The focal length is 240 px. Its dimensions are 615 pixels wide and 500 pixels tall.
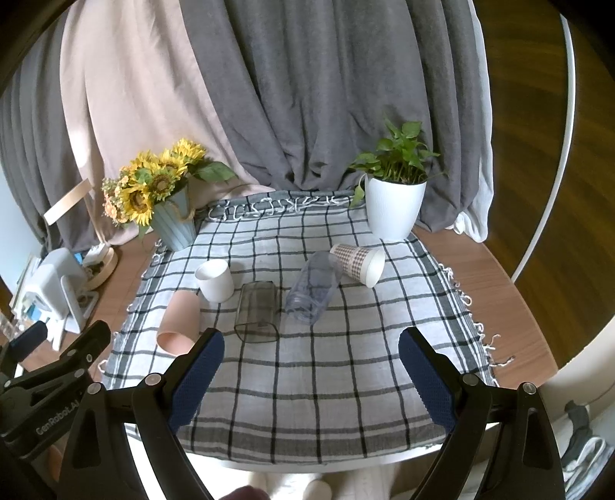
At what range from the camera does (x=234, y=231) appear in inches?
23.95

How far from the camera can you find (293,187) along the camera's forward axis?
64.0 centimetres

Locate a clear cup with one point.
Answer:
(315,287)

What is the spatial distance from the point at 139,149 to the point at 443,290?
31.90 inches

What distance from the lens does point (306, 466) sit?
224mm

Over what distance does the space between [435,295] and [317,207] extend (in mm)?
391

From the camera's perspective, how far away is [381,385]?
0.30 metres

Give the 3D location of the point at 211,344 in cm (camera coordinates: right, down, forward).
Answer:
(-4.4, 3.5, 9.4)

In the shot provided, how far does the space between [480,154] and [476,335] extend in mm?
405

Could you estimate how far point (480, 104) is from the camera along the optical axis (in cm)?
32.7

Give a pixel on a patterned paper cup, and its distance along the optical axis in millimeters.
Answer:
(359, 262), 408 millimeters

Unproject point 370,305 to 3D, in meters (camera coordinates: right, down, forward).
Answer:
(0.105, 0.073, 0.406)

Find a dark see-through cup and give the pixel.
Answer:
(256,315)

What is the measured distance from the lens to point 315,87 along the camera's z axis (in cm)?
41.8

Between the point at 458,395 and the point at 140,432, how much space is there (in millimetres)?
99

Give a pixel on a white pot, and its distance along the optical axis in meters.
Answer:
(396,199), 0.446 meters

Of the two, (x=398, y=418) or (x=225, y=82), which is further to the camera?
(x=225, y=82)

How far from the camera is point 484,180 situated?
1.457 feet

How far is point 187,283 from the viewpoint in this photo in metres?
0.47

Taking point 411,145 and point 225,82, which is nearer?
point 411,145
